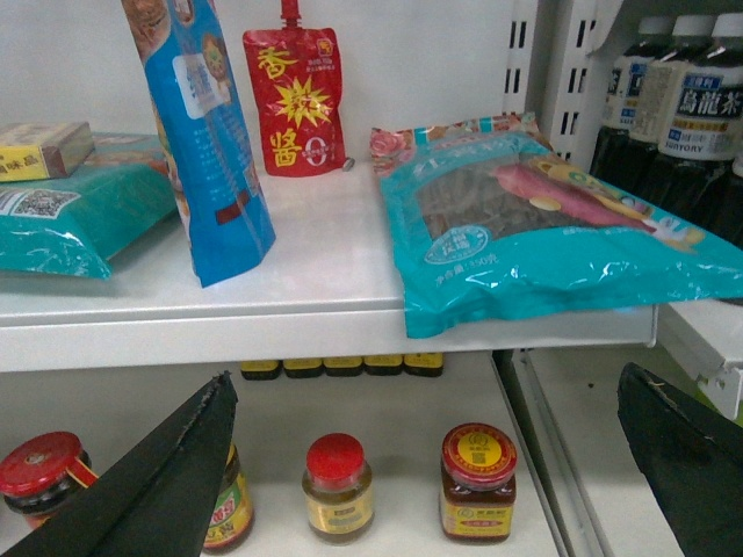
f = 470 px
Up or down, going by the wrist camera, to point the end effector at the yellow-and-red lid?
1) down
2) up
1)
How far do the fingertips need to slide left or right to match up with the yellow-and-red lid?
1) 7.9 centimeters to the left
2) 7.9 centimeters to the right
2)
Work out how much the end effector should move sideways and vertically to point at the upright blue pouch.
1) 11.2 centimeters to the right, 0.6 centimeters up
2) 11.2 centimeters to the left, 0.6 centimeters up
2)
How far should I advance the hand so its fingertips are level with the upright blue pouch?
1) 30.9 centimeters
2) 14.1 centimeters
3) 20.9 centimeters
3)
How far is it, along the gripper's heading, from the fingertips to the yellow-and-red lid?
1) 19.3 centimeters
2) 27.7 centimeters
1)
